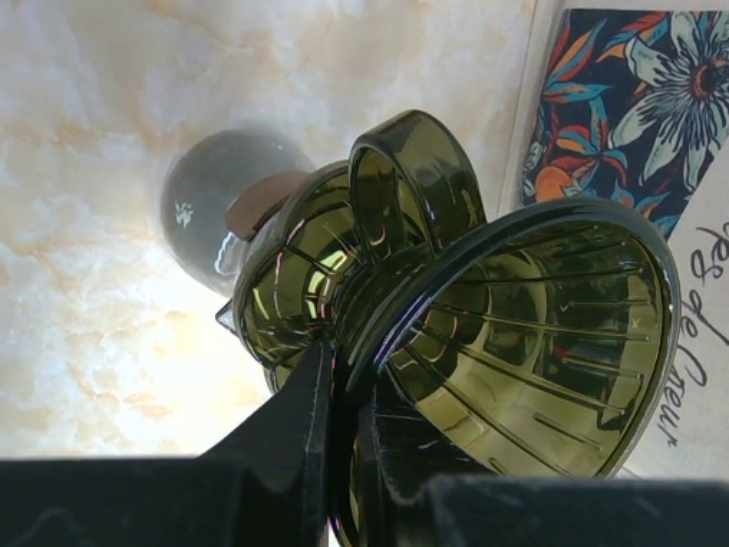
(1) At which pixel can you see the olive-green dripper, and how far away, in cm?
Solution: 520,349, 17.6 centimeters
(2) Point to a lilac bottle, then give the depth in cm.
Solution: not visible
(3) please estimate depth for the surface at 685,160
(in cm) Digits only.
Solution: 26.6
